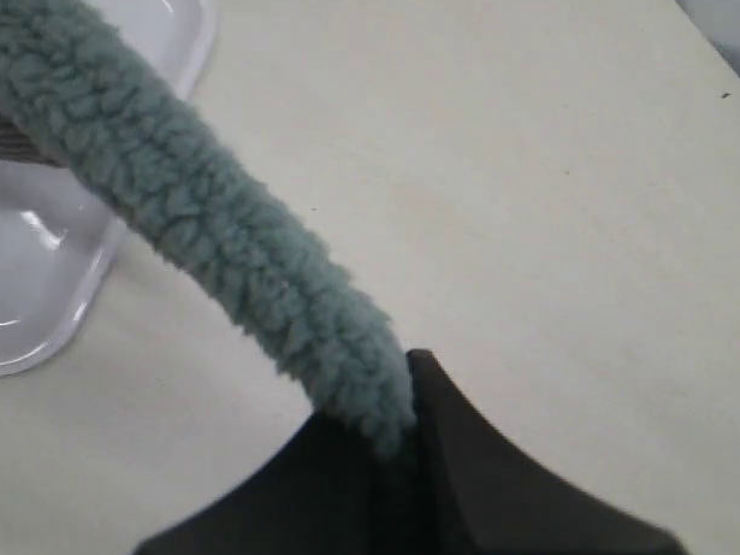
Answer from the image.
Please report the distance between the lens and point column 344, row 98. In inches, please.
12.5 in
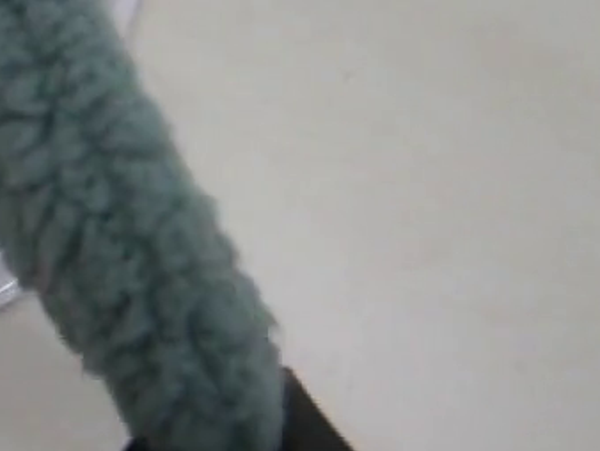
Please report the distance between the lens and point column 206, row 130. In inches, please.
11.7 in
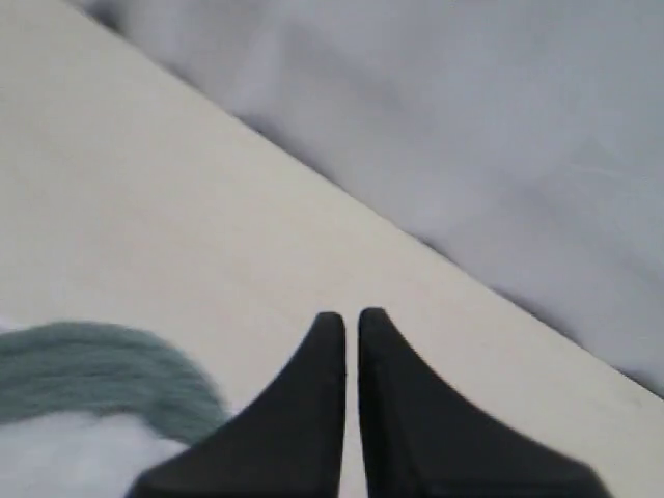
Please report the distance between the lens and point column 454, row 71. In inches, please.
15.7 in
